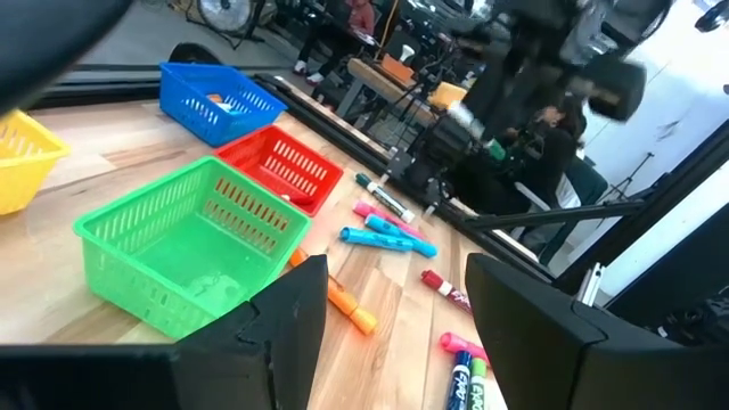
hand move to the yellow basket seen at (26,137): Left by 24.2 cm / up by 1.6 cm / forward by 15.3 cm
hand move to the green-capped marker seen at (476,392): Right by 9.4 cm / down by 22.8 cm / forward by 17.2 cm
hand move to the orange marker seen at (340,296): Left by 3.7 cm / down by 14.6 cm / forward by 21.0 cm
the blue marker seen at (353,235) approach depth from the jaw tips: 32.5 cm
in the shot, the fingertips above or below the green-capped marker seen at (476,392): Above
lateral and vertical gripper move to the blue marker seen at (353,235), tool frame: Left by 2.8 cm / down by 13.3 cm
